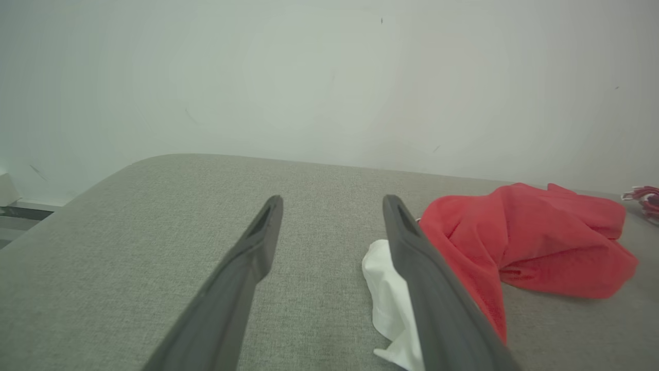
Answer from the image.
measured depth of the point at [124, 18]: 46.6 centimeters
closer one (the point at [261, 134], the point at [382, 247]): the point at [382, 247]
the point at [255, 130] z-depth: 57.4 centimeters
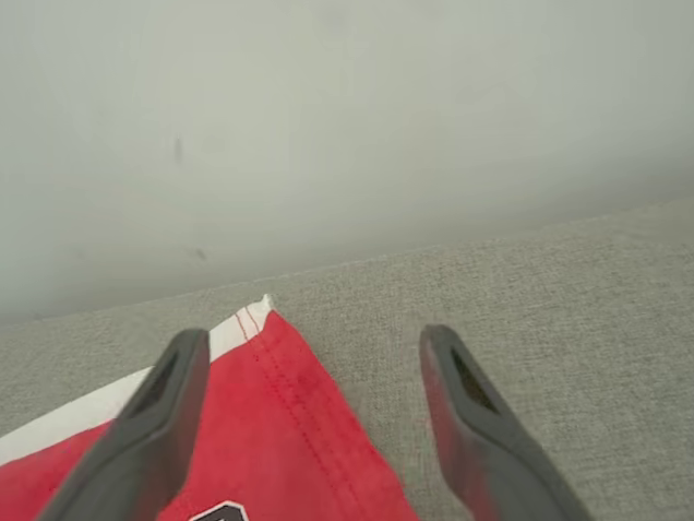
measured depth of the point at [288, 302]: 22.5 centimeters
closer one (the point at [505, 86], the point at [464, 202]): the point at [505, 86]
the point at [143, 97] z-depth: 31.4 centimeters
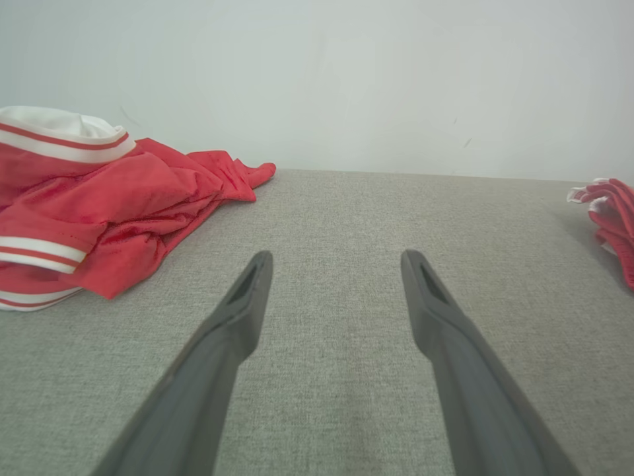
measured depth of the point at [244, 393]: 16.2 centimeters
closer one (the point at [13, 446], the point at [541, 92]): the point at [13, 446]
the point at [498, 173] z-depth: 58.2 centimeters
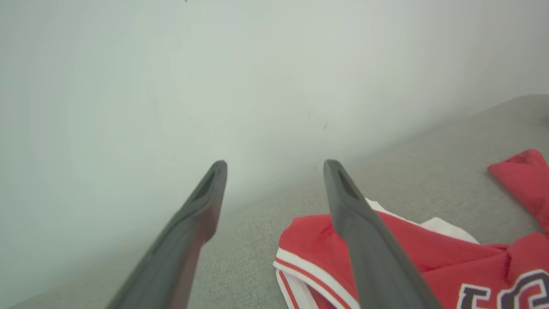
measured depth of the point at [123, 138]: 34.2 centimeters
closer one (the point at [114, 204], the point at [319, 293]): the point at [319, 293]
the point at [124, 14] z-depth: 28.1 centimeters
